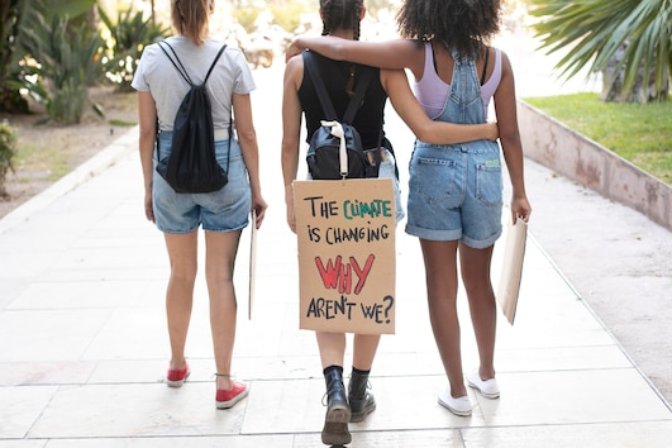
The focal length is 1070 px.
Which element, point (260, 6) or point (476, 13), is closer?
point (476, 13)

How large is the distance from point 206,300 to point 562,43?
14.0 ft

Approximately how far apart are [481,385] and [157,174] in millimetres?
1633

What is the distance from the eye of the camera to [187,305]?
4.71 m

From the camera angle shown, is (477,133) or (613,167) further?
(613,167)

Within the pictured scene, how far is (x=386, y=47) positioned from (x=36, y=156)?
932 centimetres

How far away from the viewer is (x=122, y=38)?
62.0ft

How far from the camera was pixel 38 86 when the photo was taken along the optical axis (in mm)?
15513

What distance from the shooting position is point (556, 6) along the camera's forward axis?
8.98m

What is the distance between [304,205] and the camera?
3.99m

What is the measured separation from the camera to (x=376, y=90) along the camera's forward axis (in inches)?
156

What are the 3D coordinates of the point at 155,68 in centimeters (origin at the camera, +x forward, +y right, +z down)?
(424, -72, -61)

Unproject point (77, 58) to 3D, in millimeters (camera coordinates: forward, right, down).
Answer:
(15034, -3631, -2323)

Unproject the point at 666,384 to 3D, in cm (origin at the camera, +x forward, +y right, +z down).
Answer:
(480, 147, 71)

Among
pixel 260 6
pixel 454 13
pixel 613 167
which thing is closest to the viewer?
pixel 454 13

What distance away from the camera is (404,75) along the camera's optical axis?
3969 millimetres

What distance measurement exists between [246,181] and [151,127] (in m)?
0.44

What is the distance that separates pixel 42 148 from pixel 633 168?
292 inches

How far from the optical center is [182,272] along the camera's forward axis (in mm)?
4584

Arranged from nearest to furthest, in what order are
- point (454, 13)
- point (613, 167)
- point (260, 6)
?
point (454, 13), point (613, 167), point (260, 6)

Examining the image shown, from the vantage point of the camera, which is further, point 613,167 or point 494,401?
point 613,167

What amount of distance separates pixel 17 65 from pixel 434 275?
1226 centimetres

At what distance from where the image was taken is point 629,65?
861cm
